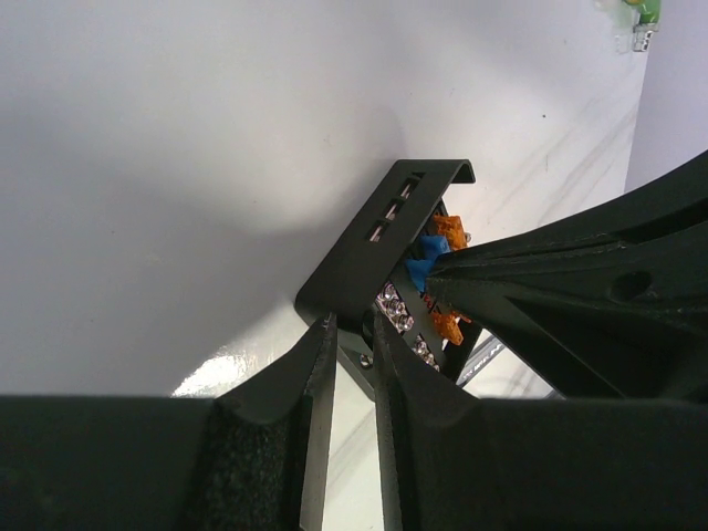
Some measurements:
In this picture, how far from the camera is the spot at (399, 51)?
[A] 182 millimetres [B] 45 millimetres [C] 114 millimetres [D] 71 millimetres
[A] 182 millimetres

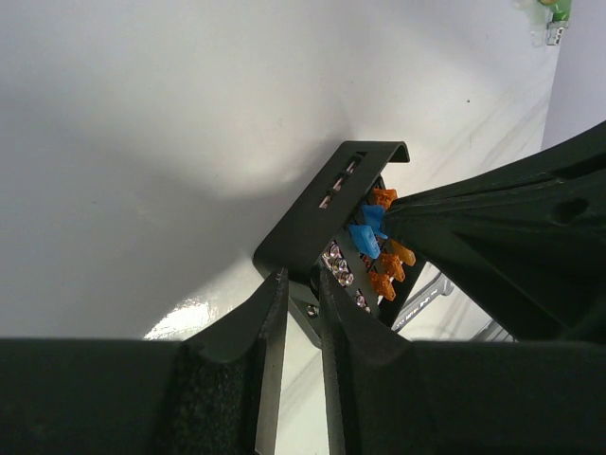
In this picture, how far from the camera is the spot at (372, 28)?
[A] 196 millimetres [B] 59 millimetres [C] 107 millimetres [D] 32 millimetres
[A] 196 millimetres

